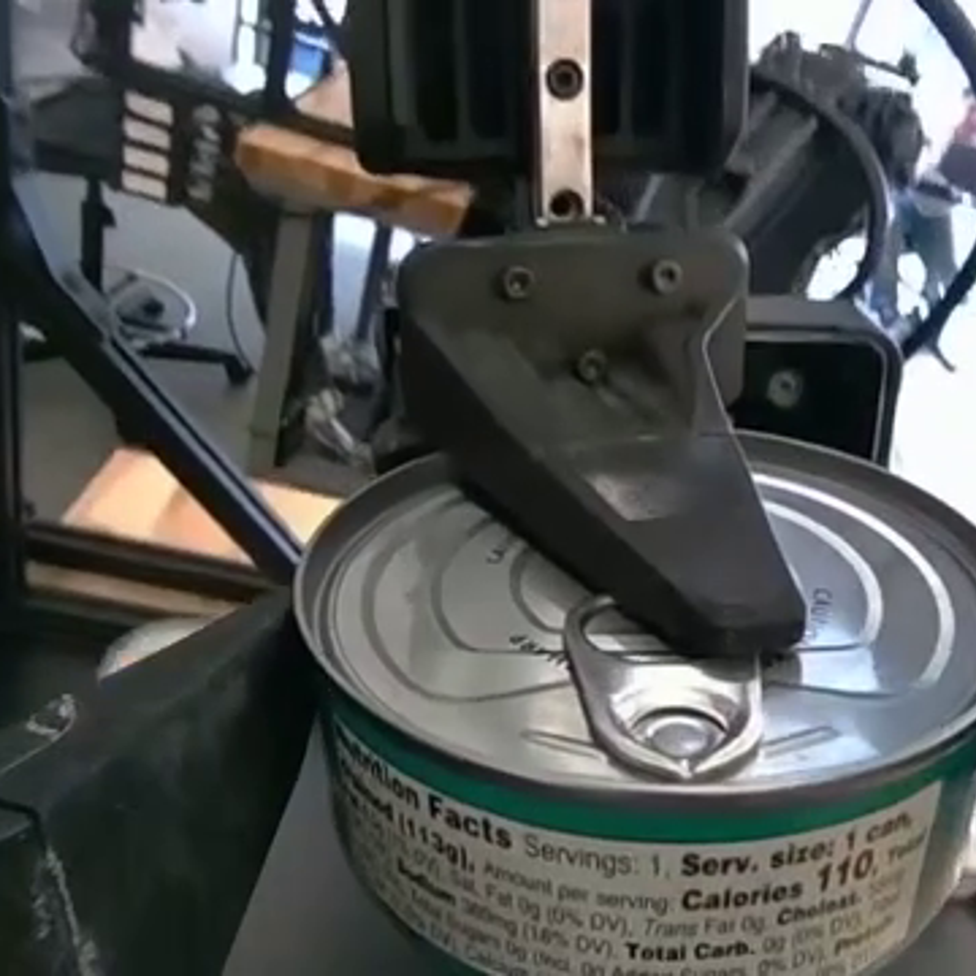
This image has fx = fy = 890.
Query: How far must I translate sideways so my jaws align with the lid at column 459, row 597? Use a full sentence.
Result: Seen from the wrist camera, the lid at column 459, row 597 is offset from the fingertips by 0.025 m to the left.
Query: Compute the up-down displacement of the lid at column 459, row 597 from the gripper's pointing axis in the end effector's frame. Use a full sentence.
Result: On the wrist cam picture, the lid at column 459, row 597 is away from where the fingers aim, vertically, by 0.008 m up.
